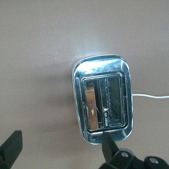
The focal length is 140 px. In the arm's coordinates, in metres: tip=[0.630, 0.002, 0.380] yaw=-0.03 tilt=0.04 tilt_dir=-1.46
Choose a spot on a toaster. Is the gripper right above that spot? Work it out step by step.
Toaster: pixel (79, 91)
Spot straight below the gripper: (68, 85)
Offset right in the picture ≈ 0.032 m
Offset up in the picture ≈ 0.011 m (as if seen from straight overhead; perspective puts the point's pixel below the landing spot)
Picture right, in the arm's axes = (cos(yaw), sin(yaw)) = (cos(-0.03), sin(-0.03)) = (1.000, -0.030)
Picture up, in the arm's axes = (-sin(yaw), cos(yaw)) = (0.030, 1.000)
Move = offset right × picture right + offset up × picture up = 0.032 × (1.000, -0.030) + 0.011 × (0.030, 1.000) = (0.032, 0.010) m
Target = tip + move = (0.630, 0.002) + (0.032, 0.010) = (0.662, 0.012) m
Distance to move = √(0.032² + 0.010²) = 0.034 m
Lined up (within 0.02 m)? 0.034 ≥ 0.02, so no
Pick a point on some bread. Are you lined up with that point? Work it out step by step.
Bread: pixel (92, 106)
Spot straight below the gripper: (68, 85)
Offset right in the picture ≈ 0.058 m
Offset up in the picture ≈ -0.014 m
Picture right, in the arm's axes = (cos(yaw), sin(yaw)) = (cos(-0.03), sin(-0.03)) = (1.000, -0.030)
Picture up, in the arm's axes = (-sin(yaw), cos(yaw)) = (0.030, 1.000)
Move = offset right × picture right + offset up × picture up = 0.058 × (1.000, -0.030) + (-0.014) × (0.030, 1.000) = (0.058, -0.016) m
Target = tip + move = (0.630, 0.002) + (0.058, -0.016) = (0.688, -0.014) m
Distance to move = √(0.058² + (-0.016)²) = 0.060 m
Lined up (within 0.02 m)? 0.060 ≥ 0.02, so no
